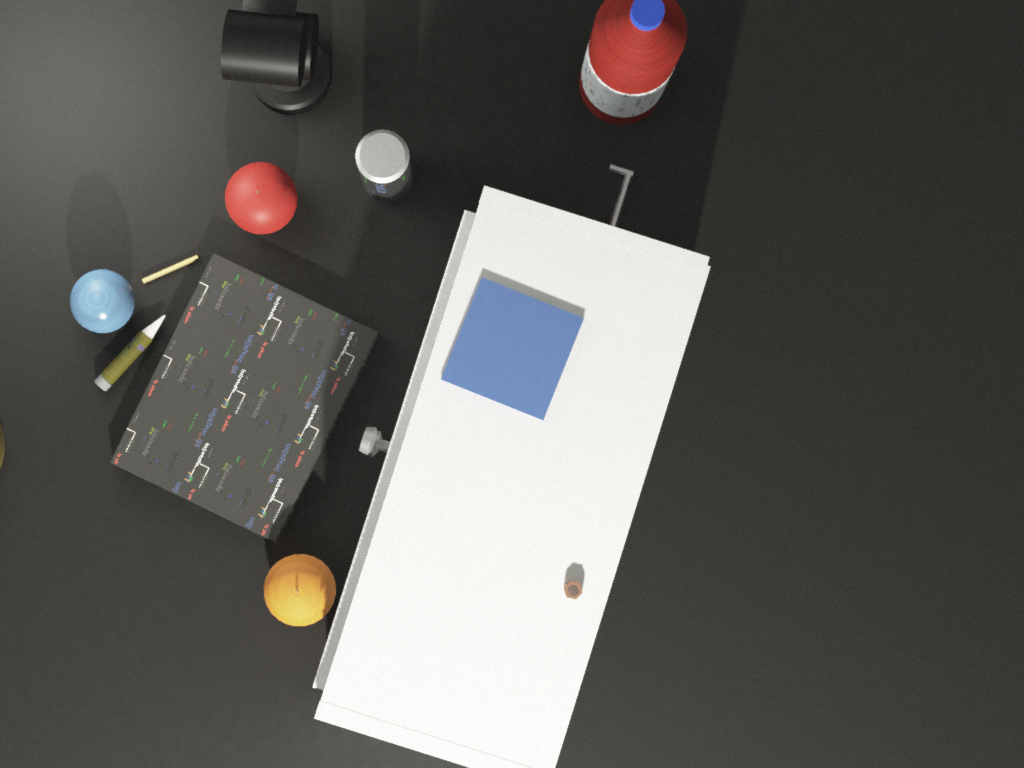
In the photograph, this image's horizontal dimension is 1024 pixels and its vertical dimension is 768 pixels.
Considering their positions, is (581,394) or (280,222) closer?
(581,394)

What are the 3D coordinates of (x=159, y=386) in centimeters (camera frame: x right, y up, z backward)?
(-36.3, -0.3, -202.6)

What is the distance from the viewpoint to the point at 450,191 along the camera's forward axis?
2.067m

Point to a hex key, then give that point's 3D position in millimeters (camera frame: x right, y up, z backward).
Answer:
(622, 192), at (116, 201, -2065)

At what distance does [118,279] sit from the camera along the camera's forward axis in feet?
6.578

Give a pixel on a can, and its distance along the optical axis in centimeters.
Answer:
(384, 165), 193.2 centimeters

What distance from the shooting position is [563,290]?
1.859m

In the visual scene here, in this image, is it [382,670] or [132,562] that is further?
[132,562]

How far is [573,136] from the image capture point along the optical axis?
2.074 meters

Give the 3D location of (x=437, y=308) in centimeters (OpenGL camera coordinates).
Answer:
(-7.1, 7.2, -187.4)

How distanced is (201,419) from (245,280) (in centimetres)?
15.0

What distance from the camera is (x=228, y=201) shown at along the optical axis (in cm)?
201.0

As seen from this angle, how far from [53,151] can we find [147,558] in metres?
0.436

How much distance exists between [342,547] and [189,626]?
177mm

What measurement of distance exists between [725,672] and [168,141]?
80.3 cm

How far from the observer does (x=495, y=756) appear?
1832 mm

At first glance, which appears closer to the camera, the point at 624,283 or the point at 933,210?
the point at 624,283

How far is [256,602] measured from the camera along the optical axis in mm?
2037

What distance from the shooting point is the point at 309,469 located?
2024mm
